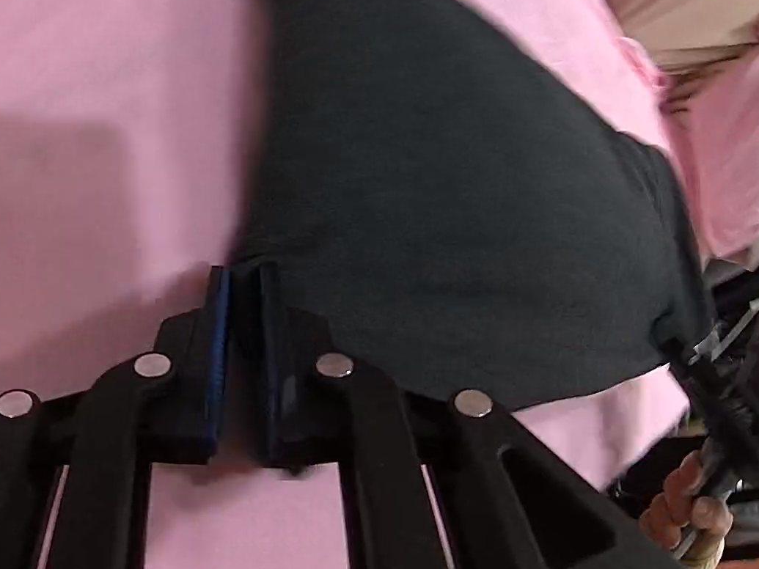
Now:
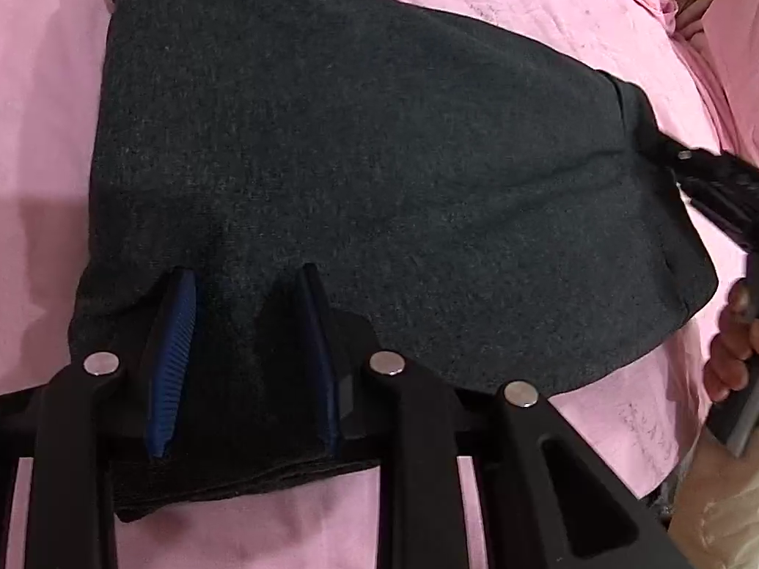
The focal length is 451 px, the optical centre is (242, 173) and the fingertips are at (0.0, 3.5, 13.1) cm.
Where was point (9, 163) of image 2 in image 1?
[155, 113]
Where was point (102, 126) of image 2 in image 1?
[279, 103]
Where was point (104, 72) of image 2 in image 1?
[262, 42]
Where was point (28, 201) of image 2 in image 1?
[174, 159]
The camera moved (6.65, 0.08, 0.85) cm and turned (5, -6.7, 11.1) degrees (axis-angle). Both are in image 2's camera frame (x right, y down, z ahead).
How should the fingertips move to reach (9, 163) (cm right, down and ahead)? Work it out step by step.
In image 1: (155, 113)
Lens distortion: too large to triangulate
Depth ≈ 14.1 cm
Right of the camera ≈ -8.1 cm
Down from the camera ≈ -0.3 cm
Offset = (right, down, depth) - fingertips = (-8.1, -0.3, 14.1) - (0.0, 3.5, 13.1) = (-8.1, -3.8, 1.0) cm
Between the fingers? no
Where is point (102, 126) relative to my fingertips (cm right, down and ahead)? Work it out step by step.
In image 1: (279, 103)
Lens distortion: small
Without the rotation = (279, 103) rotated by (-5, 6.7, -11.1) degrees = (321, 131)
Parallax in x = 321 - 102 = 219 px
Pixels from centre = 321 - 242 = 79 px
Depth = (focal length · move right - pixels from centre · move ahead) / parallax = (451 · 6.65 - 79 · 0.85) / 219 = (2999.15 - 67.15) / 219 = 2932 / 219 = 13.4 cm
Right of the camera ≈ -4.3 cm
Down from the camera ≈ -1.5 cm
Offset = (right, down, depth) - fingertips = (-4.3, -1.5, 13.4) - (0.0, 3.5, 13.1) = (-4.3, -5.0, 0.3) cm
Between the fingers? no
